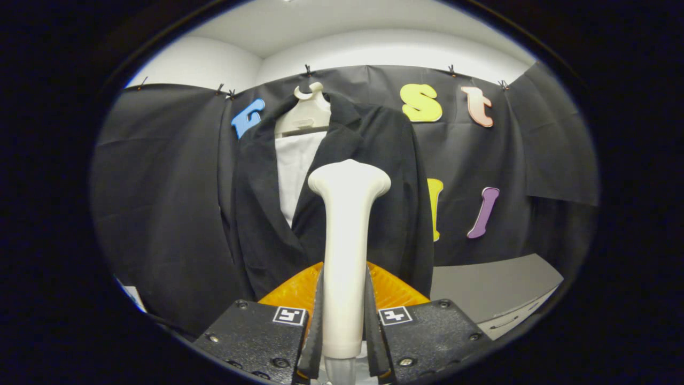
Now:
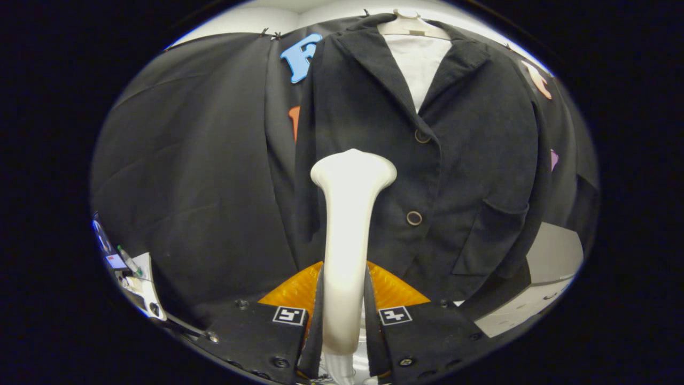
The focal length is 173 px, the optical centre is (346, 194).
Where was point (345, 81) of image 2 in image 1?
[245, 202]
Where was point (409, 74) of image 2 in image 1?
[285, 190]
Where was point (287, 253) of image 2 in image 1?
hidden
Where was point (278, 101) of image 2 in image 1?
[228, 175]
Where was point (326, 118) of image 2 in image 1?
[238, 229]
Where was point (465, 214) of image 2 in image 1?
hidden
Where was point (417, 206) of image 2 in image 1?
hidden
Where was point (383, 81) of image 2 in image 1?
[261, 209]
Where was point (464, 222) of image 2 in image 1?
hidden
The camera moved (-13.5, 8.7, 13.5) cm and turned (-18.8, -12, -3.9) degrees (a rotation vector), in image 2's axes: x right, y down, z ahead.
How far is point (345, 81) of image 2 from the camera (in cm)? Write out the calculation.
Same point in image 1: (245, 202)
Lens distortion: too large to triangulate
Estimated depth ≈ 19.7 cm
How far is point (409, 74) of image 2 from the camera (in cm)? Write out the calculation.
Same point in image 1: (285, 190)
Lens distortion: too large to triangulate
Estimated depth ≈ 16.8 cm
